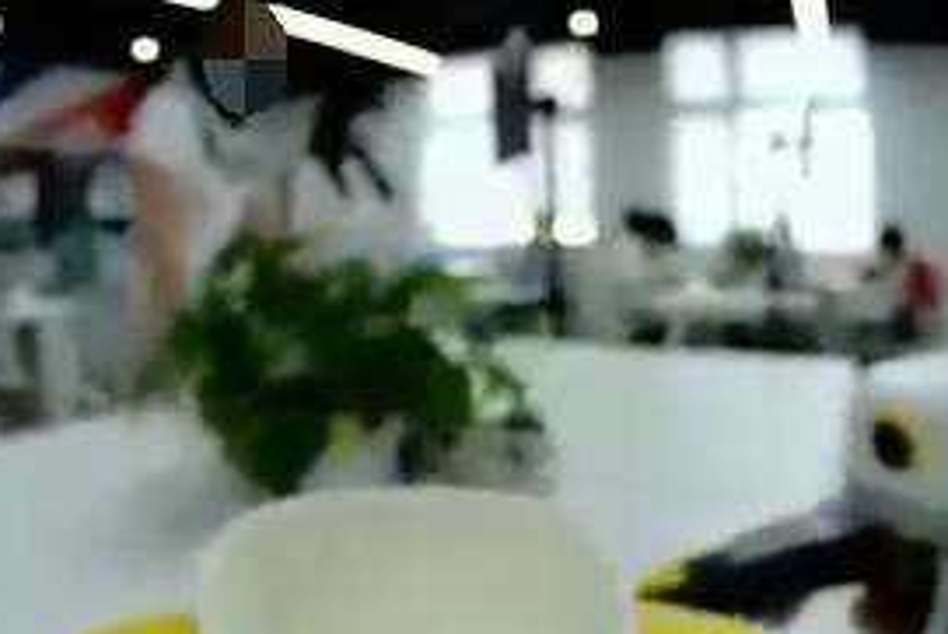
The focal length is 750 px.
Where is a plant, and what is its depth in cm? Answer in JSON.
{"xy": [295, 355], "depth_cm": 66.8}
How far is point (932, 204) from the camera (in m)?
4.169
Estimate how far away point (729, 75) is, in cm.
497.6
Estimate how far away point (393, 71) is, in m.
6.338
